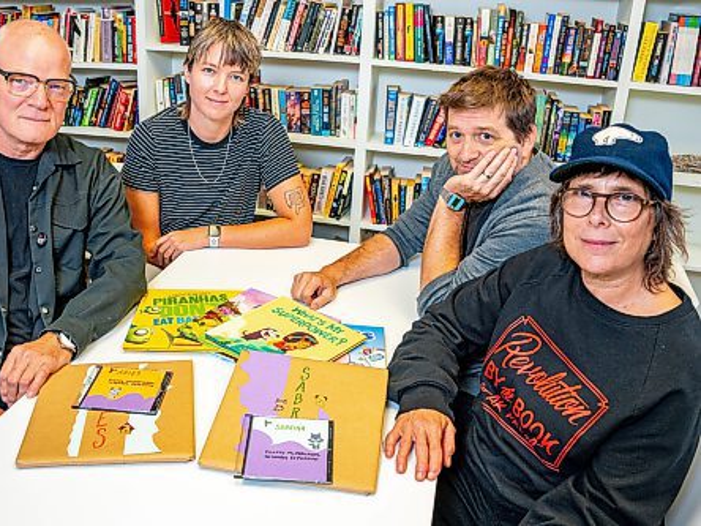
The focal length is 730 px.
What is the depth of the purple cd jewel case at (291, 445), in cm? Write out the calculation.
Opposite edges: (243, 452), (332, 452)
True size: about 13.8 cm
Size in pixels = 332 - 243 = 89 px
Distance = focal length * true size / size in pixels = 730 * 13.8 / 89 = 113.2 cm
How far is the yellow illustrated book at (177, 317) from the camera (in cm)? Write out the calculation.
Opposite edges: (123, 348), (239, 290)
True size: about 27.8 cm
Size in pixels = sqrt((239 - 123)^2 + (348 - 290)^2) = 130 px
Distance = focal length * true size / size in pixels = 730 * 27.8 / 130 = 156.1 cm
